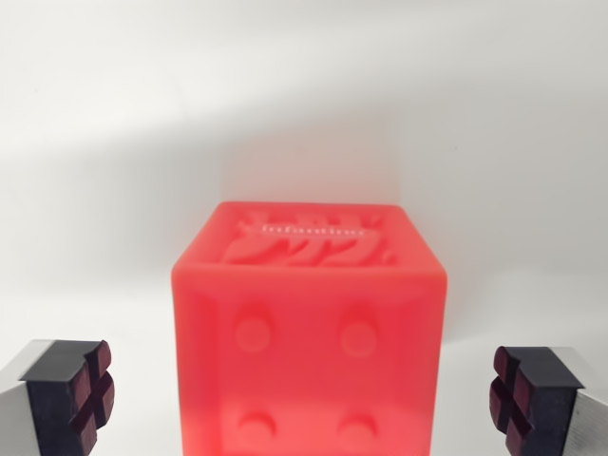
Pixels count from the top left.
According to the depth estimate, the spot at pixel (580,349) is 15.5 cm from the camera.
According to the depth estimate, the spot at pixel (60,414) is 9.1 cm from the camera.
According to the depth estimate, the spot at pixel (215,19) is 12.8 cm from the camera.
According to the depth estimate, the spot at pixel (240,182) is 14.2 cm from the camera.
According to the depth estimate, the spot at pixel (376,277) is 9.6 cm from the camera.
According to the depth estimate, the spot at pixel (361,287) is 9.6 cm from the camera.
